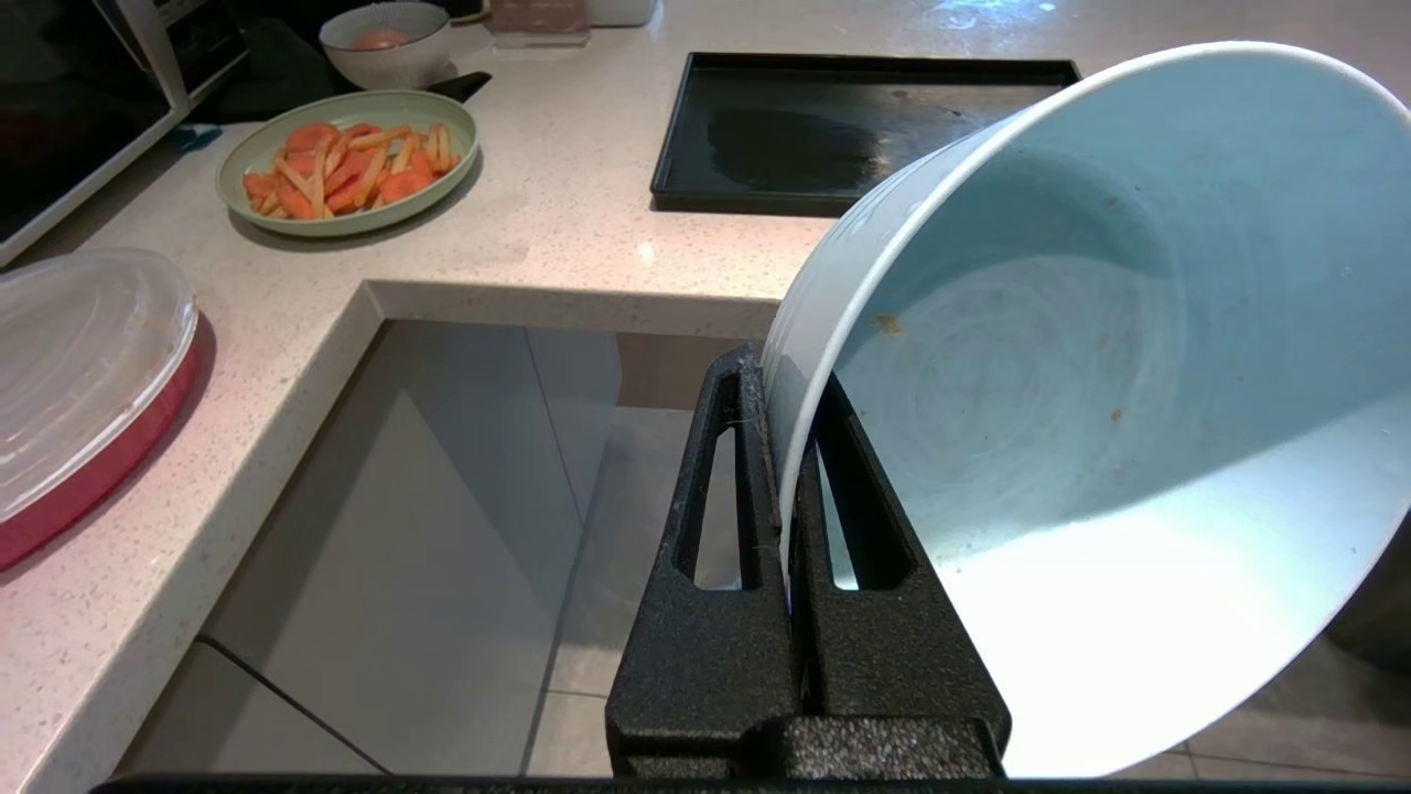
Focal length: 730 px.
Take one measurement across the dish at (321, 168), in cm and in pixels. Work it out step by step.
Actual span ≈ 19.2 cm
Edges: (217, 188), (476, 141)
Span in the image = sqrt((476 - 217)^2 + (188 - 141)^2) = 263 px
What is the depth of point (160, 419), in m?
0.40
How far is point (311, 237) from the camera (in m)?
0.53
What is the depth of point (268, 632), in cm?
44.9
